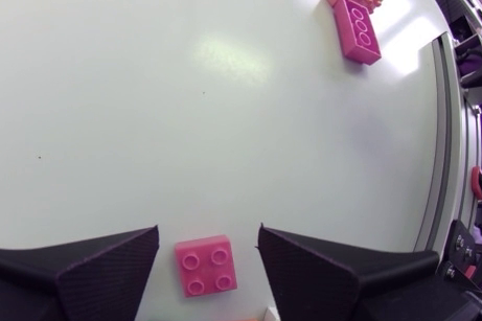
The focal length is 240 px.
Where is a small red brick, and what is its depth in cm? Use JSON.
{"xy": [206, 266], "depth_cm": 12.5}
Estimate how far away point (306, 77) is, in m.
0.162
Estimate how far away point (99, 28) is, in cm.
15.5
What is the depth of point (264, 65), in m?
0.160
